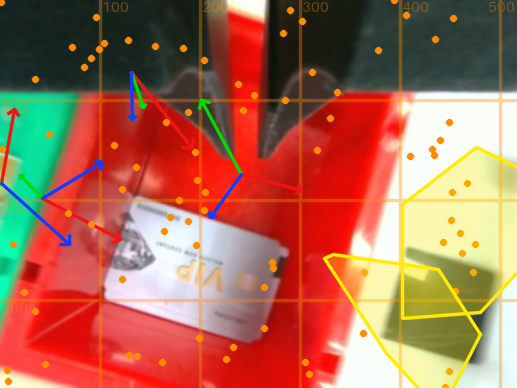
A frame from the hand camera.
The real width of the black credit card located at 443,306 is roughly six centimetres.
